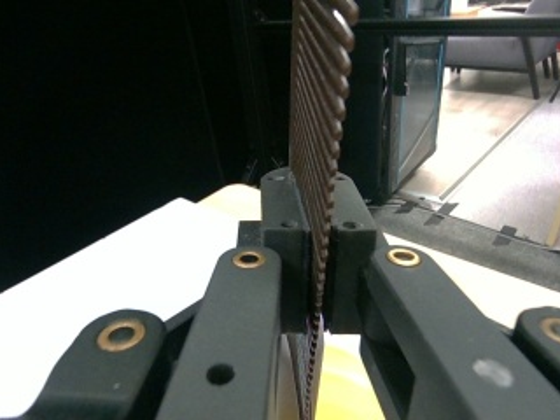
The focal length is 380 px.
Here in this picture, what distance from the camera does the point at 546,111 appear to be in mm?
2461

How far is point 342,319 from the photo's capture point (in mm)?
90

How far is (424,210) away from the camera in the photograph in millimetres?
1659

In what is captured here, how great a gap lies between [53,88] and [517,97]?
2.940 metres

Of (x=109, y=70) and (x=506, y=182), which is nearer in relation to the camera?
(x=109, y=70)

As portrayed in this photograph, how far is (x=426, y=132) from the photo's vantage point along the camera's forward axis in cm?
189.2

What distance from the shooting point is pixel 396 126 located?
1.476 metres

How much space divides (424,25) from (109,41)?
84.6cm

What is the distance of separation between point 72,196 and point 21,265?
237mm

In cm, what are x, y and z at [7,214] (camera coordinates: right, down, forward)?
(-73.7, 1.2, 101.1)

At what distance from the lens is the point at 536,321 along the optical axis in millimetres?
61

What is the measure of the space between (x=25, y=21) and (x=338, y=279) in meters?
1.137

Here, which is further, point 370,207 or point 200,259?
point 370,207

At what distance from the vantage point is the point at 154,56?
117.7 cm

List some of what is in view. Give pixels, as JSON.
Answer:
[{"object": "comb", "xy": [317, 123]}]

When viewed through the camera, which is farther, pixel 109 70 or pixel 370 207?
pixel 370 207

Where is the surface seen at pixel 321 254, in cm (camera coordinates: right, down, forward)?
(0.8, 0.9, 7.8)

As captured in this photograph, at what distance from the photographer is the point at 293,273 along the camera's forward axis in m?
0.090
